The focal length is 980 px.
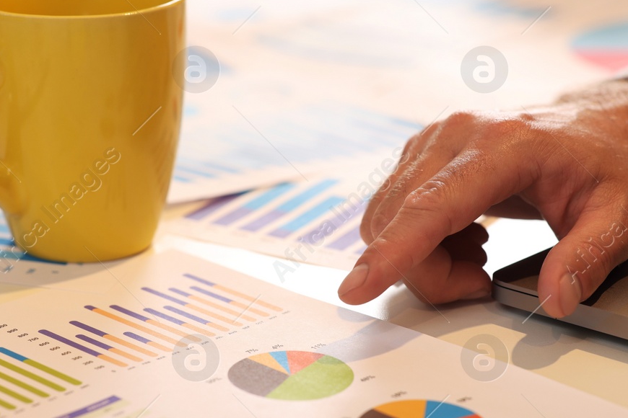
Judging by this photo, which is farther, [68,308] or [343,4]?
[343,4]

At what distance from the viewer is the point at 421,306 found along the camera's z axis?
0.55 m

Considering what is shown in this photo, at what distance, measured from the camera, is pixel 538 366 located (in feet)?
1.60

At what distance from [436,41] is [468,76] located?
4.3 inches

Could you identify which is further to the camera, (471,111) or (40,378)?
(471,111)

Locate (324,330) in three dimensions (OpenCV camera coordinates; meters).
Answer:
(0.01, 0.06, 0.52)

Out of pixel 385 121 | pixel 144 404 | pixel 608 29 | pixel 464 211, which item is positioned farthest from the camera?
pixel 608 29

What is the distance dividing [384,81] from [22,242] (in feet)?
1.42

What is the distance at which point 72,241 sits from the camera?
0.58 m

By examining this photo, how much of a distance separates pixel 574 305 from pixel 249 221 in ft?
0.78

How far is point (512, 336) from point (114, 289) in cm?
22

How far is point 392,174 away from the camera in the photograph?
0.59 metres

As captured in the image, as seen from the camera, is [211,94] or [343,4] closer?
[211,94]

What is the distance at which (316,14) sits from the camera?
1121 millimetres

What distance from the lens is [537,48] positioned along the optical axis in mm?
984

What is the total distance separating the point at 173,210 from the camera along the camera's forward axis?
669 mm

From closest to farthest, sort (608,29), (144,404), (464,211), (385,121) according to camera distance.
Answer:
(144,404) < (464,211) < (385,121) < (608,29)

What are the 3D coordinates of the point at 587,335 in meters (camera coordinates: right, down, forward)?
(0.14, 0.07, 0.52)

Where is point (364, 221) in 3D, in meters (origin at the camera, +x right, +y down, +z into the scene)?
(0.03, 0.01, 0.58)

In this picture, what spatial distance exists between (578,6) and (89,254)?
0.75 metres

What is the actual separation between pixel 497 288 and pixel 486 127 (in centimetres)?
10

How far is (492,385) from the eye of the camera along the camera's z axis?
0.47 m

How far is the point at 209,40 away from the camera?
1035 millimetres
